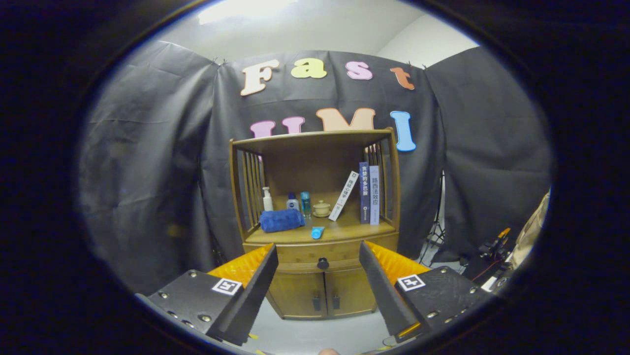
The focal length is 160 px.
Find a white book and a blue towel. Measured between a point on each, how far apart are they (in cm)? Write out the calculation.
White book: pixel (353, 176), depth ≈ 65.8 cm
Blue towel: pixel (283, 220), depth ≈ 59.5 cm
Offset across the image ≈ 33.9 cm
Depth offset = 65.8 - 59.5 = 6.3 cm
Total distance = √(offset across the image² + depth offset²) = √(33.9² + 6.3²) = 34.5 cm
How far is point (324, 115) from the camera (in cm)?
86.2
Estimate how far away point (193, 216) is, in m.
0.658
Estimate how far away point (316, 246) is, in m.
0.483
